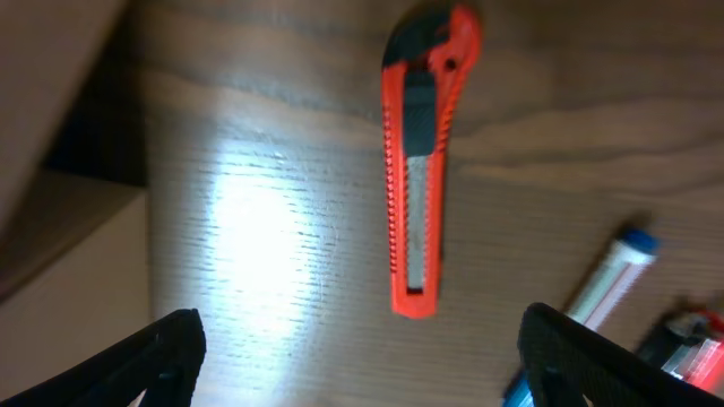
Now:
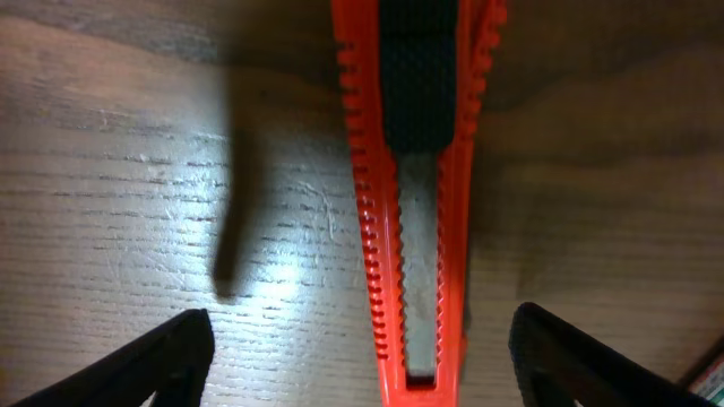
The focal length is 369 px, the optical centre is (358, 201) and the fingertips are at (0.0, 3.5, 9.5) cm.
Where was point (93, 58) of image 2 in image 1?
[260, 106]
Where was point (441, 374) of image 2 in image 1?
[427, 288]
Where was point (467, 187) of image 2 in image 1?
[440, 174]
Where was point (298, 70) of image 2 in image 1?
[360, 114]
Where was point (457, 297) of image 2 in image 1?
[436, 239]
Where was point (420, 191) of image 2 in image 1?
[418, 176]
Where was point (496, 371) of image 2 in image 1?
[459, 290]
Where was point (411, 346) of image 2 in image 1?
[410, 267]
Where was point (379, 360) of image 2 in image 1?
[391, 273]
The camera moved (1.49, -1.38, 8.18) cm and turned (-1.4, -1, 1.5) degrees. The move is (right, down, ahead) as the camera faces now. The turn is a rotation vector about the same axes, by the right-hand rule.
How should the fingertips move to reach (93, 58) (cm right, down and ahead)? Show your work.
Match in image 1: (260, 106)
Lens distortion: small
With the camera's turn undone = (260, 106) rotated by (1.4, 1, -1.5) degrees = (264, 99)
Disparity in x = 264 − 93 = 171 px
Pixels from centre = 264 − 358 = -94 px
Depth = (focal length × move right − pixels from centre × move ahead) / disparity = (369 × 1.49 − (-94) × 8.18) / 171 = (549.81 − (-768.92)) / 171 = 1318.73 / 171 = 7.7 cm
Right of the camera = (x − centre x) × depth / focal length = (93 − 358) × 7.7 / 369 = -5.5 cm
Down from the camera = (y − centre y) × depth / focal length = (58 − 201) × 7.7 / 369 = -3.0 cm
Offset = (right, down, depth) − fingertips = (-5.5, -3.0, 7.7) − (0.0, 3.5, 9.5) = (-5.5, -6.5, -1.8) cm
Between the fingers? no
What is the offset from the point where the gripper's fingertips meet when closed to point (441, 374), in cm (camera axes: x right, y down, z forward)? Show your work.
Match in image 1: (427, 288)
Lens distortion: small
With the camera's turn undone = (427, 288) rotated by (1.4, 1, -1.5) degrees = (435, 277)
Disparity in y = 277 − 374 = -97 px
Pixels from centre = 277 − 201 = 76 px
Depth = (focal length × move down − pixels from centre × move ahead) / disparity = (369 × (-1.38) − 76 × 8.18) / (-97) = (-509.22 − 621.68) / (-97) = -1130.9 / (-97) = 11.7 cm
Right of the camera = (x − centre x) × depth / focal length = (441 − 358) × 11.7 / 369 = 2.6 cm
Down from the camera = (y − centre y) × depth / focal length = (374 − 201) × 11.7 / 369 = 5.5 cm
Offset = (right, down, depth) − fingertips = (2.6, 5.5, 11.7) − (0.0, 3.5, 9.5) = (2.6, 2.0, 2.2) cm
Between the fingers? no
